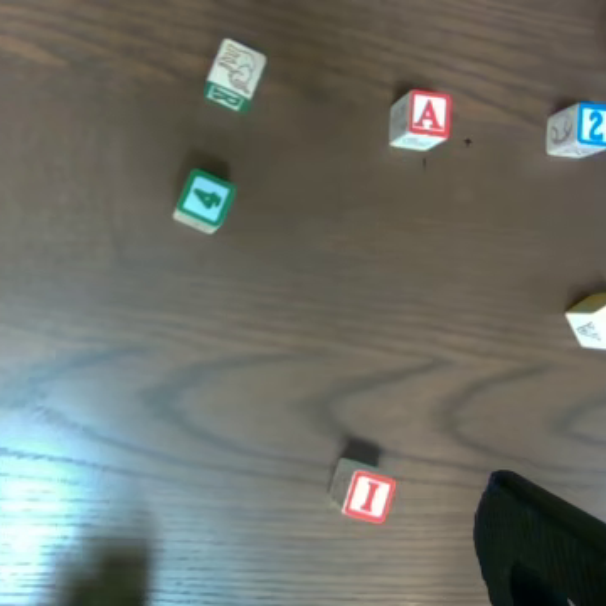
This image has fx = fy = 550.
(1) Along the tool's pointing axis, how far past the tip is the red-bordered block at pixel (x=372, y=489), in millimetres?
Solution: 198 millimetres
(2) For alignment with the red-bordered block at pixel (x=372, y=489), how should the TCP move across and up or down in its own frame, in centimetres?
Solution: right: 10.0 centimetres / down: 19.5 centimetres
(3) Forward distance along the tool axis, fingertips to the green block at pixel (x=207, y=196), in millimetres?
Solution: 267 millimetres
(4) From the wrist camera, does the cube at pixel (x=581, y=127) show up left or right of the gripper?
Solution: right
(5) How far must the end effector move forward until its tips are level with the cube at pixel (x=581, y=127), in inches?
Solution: 12.9 inches
